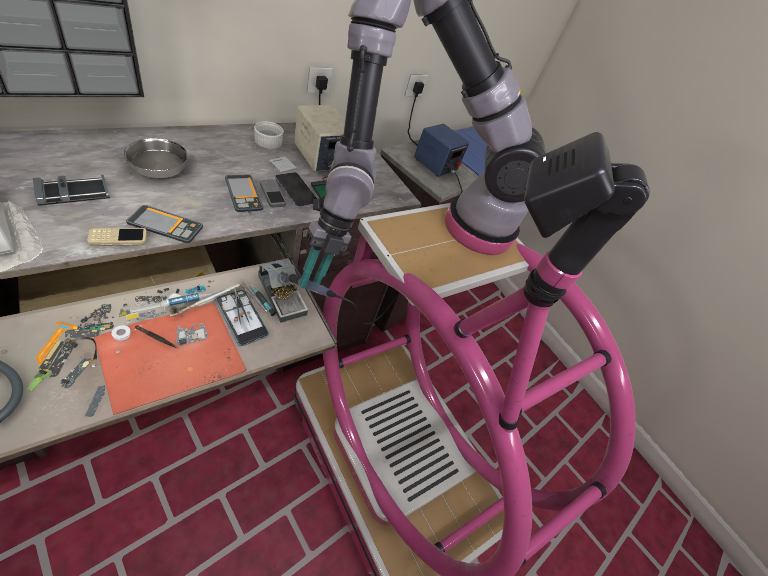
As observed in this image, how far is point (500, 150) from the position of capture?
0.805 metres

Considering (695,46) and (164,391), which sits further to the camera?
(695,46)

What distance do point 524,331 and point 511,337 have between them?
66.67 inches

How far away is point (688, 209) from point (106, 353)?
191.1 centimetres

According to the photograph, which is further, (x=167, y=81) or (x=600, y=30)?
(x=600, y=30)

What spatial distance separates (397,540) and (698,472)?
4.506 ft

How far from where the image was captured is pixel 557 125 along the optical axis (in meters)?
1.886

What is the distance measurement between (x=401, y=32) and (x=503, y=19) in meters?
0.463

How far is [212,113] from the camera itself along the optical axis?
1.286m

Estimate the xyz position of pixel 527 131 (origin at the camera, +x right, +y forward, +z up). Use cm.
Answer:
(27.9, 79.0, 30.4)

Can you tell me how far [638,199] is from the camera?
40.2cm

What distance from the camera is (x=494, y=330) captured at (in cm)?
218.4

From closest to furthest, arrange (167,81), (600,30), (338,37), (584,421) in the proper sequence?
(167,81)
(338,37)
(600,30)
(584,421)

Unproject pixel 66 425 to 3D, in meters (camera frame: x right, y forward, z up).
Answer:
(-0.602, 0.771, -0.261)

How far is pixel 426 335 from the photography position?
80.44 inches

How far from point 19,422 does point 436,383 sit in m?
1.459

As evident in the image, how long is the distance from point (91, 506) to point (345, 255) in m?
1.109

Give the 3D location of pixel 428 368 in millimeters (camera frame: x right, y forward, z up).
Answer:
(210, 1917, -379)

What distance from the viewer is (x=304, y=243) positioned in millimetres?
1181

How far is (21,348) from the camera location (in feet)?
2.759

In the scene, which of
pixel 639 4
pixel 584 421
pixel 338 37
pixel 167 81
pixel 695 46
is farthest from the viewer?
pixel 584 421

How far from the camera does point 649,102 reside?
1.554 meters

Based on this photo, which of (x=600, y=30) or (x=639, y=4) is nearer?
(x=639, y=4)
